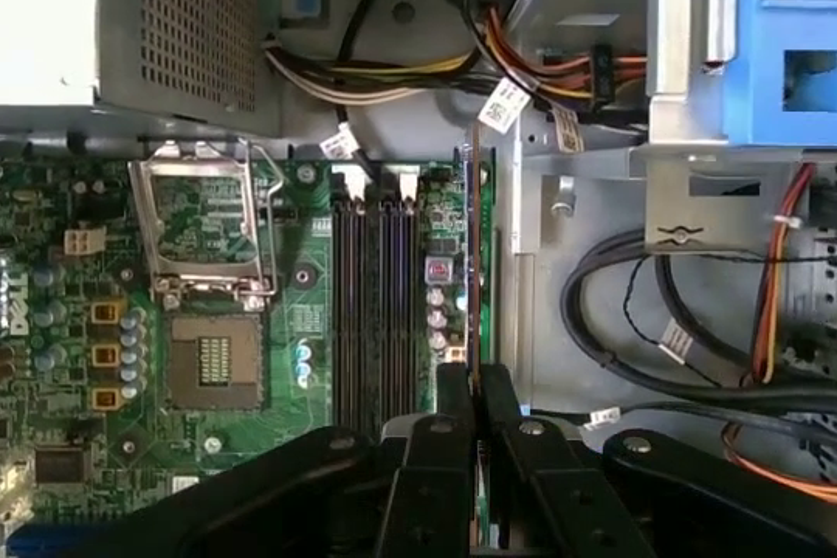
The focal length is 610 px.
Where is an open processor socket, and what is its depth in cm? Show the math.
Pixel: (216, 357)
Opposite edges: (169, 362), (262, 362)
Span in the image = 262 - 169 = 93 px
Physical span ≈ 3.9 cm
Depth = focal length * physical span / span in the image = 610 * 3.9 / 93 = 25.6 cm
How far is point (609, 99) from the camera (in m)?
0.233
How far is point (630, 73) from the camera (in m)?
0.242
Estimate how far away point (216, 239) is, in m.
0.259
